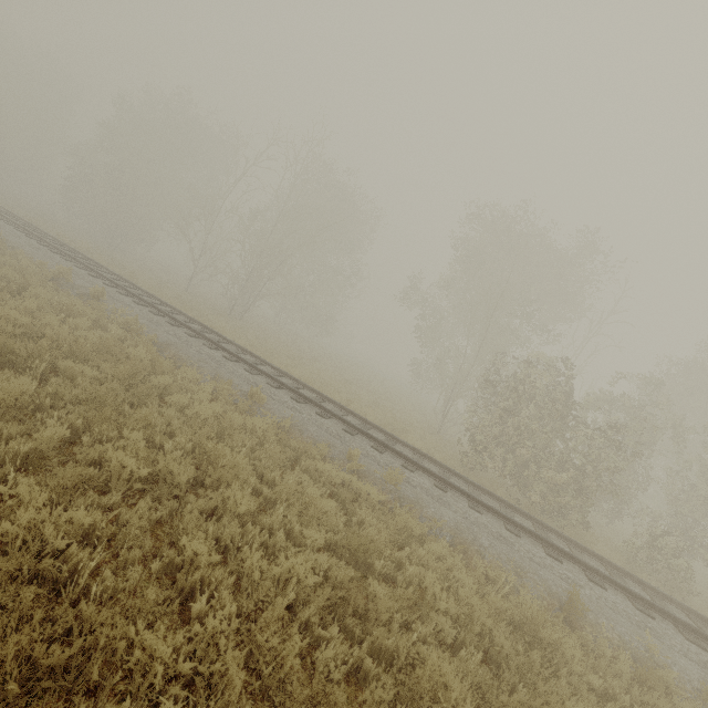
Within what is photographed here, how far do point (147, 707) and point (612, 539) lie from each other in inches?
709

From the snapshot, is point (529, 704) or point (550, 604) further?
point (550, 604)

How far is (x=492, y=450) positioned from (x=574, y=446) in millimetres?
2980

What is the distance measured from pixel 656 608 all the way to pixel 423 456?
6370mm

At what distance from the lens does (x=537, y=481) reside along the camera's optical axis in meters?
12.9

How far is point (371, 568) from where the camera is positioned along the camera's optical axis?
18.9 ft

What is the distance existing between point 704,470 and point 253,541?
59.1 ft

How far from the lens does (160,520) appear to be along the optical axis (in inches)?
191

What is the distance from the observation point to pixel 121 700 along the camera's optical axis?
285cm

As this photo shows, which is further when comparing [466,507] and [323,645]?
[466,507]

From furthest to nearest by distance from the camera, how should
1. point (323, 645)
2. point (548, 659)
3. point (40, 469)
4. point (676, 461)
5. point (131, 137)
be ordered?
point (131, 137) → point (676, 461) → point (548, 659) → point (40, 469) → point (323, 645)

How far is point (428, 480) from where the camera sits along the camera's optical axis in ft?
32.1

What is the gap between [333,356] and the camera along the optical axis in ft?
107

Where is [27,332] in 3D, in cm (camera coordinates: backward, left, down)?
(-784, 724, -48)

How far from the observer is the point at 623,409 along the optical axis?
56.0 feet

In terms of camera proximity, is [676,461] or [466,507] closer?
[466,507]

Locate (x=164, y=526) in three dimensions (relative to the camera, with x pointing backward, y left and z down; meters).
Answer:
(-4.78, 2.56, 2.32)

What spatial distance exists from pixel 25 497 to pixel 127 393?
12.2ft

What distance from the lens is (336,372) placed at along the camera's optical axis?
25.4 meters

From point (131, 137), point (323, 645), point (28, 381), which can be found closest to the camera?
point (323, 645)

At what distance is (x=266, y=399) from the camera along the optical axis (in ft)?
32.3

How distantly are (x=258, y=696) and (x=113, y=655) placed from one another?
1364 millimetres
